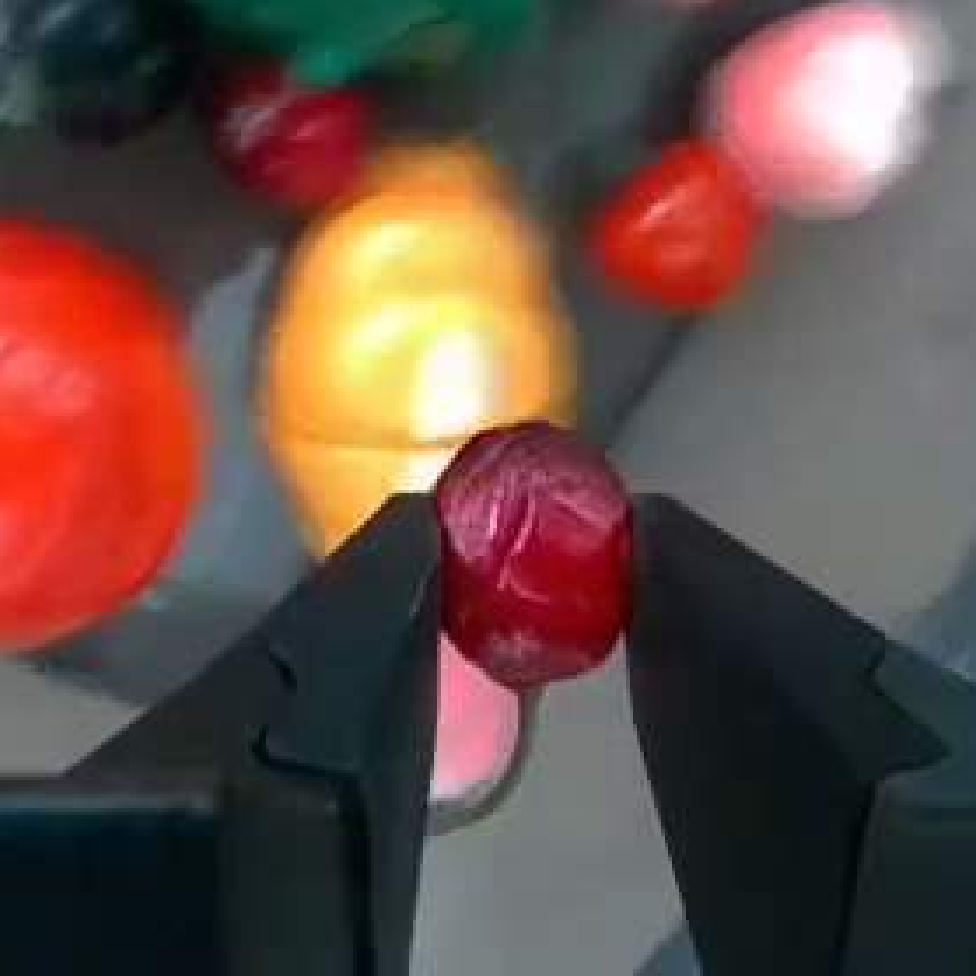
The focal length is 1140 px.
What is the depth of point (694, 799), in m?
0.085
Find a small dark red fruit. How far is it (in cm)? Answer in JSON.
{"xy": [533, 550], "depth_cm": 10.1}
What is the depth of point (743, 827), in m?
0.076
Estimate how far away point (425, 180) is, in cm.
16.3
